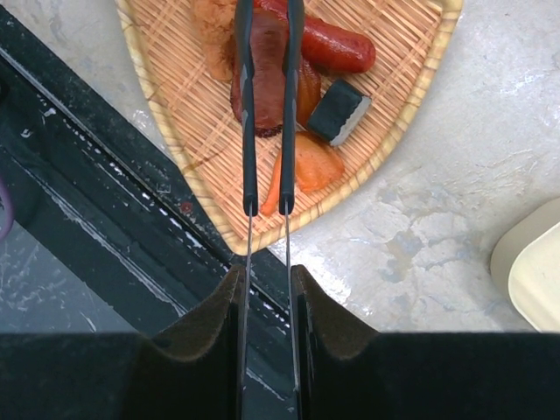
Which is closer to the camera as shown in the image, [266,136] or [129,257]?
[266,136]

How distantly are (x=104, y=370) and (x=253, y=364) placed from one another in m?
0.351

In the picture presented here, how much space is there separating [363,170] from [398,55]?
83mm

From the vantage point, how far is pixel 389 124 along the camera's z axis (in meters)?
0.279

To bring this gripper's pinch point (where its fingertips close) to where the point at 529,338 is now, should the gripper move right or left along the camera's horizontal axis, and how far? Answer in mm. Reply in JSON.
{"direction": "right", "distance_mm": 27}

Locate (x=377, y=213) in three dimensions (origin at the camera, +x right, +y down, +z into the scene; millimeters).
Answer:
(81, 3, 317)

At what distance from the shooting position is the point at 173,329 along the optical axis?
84 mm

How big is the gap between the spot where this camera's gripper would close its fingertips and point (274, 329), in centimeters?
21.9

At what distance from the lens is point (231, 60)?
27.7 centimetres

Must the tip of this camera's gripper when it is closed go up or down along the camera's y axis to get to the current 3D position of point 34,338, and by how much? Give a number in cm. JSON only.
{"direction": "up", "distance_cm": 1.6}

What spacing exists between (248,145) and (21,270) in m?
0.327

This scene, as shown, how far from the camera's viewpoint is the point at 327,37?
25.9cm

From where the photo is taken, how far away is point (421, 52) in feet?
0.846

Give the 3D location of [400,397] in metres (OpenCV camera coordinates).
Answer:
(0.013, 0.020, 0.040)

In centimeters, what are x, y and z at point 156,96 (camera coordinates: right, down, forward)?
(-9.1, -8.3, 27.7)

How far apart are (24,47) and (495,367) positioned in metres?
0.405

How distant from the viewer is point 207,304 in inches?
3.95

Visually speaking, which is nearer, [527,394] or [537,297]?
[527,394]

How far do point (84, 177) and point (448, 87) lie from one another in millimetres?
314

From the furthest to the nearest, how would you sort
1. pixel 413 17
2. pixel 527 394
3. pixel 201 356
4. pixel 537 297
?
1. pixel 537 297
2. pixel 413 17
3. pixel 201 356
4. pixel 527 394

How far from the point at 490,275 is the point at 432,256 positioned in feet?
0.164

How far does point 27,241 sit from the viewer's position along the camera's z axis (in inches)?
13.99

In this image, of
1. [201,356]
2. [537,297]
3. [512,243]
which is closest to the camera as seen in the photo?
[201,356]

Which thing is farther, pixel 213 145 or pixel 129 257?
pixel 129 257

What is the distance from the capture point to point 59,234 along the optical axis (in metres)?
0.350

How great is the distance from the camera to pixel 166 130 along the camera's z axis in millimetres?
283

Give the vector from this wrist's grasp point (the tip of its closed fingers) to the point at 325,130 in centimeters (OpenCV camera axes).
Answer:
(3.4, -8.2, 11.1)
